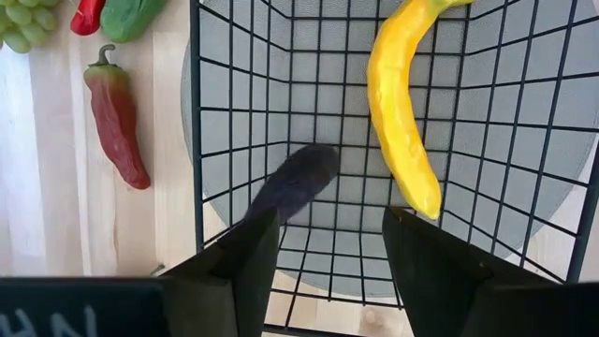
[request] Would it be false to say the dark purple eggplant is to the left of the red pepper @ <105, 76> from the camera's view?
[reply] yes
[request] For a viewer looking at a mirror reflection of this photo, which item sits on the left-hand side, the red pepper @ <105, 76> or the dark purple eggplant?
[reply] the dark purple eggplant
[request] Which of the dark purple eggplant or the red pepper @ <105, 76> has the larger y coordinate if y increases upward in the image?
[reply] the red pepper
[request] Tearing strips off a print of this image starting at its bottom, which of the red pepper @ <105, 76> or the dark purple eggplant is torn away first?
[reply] the dark purple eggplant
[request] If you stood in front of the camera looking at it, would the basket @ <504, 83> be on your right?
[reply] no
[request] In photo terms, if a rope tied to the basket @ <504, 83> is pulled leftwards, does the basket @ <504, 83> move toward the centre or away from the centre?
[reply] toward the centre
